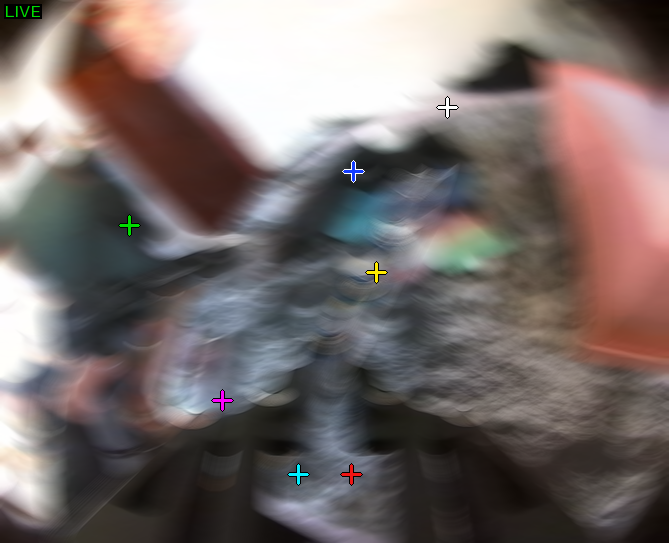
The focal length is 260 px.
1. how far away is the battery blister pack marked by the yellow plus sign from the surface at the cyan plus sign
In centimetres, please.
21.5
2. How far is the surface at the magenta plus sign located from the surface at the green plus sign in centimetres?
207.9
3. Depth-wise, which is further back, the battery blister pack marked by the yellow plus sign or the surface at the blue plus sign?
surface at the blue plus sign
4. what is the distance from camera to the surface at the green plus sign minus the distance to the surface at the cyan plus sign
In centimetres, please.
140.5
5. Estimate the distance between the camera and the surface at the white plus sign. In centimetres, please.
45.7
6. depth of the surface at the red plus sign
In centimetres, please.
17.5
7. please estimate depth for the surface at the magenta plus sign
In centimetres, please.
30.5
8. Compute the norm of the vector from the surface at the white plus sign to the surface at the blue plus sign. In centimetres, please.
39.6
